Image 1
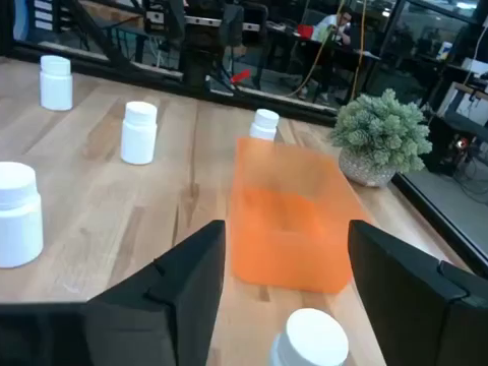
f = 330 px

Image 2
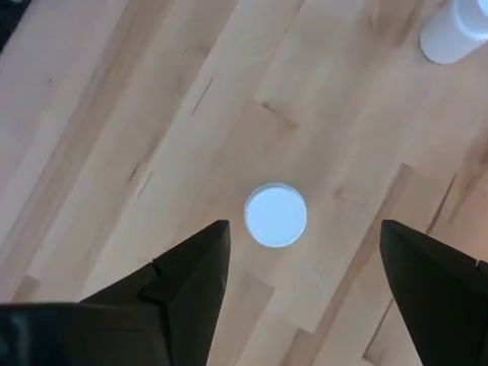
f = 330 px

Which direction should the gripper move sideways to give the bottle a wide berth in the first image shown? Right
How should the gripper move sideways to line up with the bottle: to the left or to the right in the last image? Right
